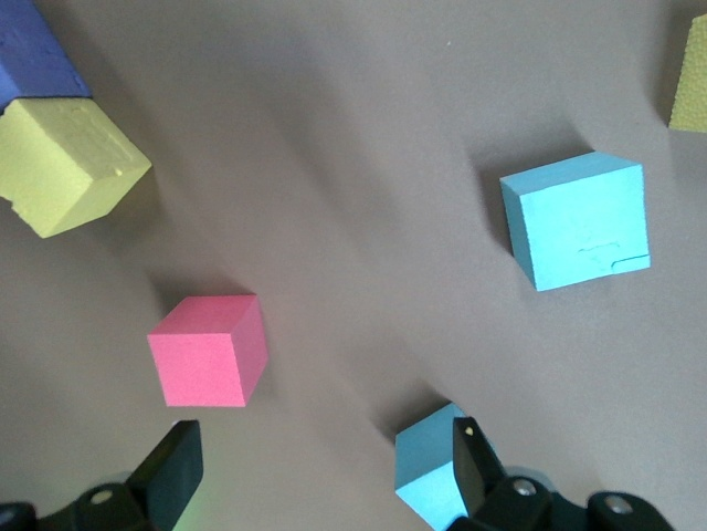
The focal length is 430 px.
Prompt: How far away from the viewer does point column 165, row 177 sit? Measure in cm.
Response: roughly 30.2cm

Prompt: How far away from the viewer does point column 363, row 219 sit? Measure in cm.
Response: roughly 29.9cm

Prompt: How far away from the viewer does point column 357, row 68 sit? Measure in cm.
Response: roughly 26.4cm

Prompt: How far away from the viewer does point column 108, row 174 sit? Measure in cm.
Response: roughly 25.9cm

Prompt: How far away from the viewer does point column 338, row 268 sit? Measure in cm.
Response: roughly 31.4cm

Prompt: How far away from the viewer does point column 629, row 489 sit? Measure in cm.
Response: roughly 35.6cm

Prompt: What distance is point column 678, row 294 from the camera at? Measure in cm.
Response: roughly 29.4cm

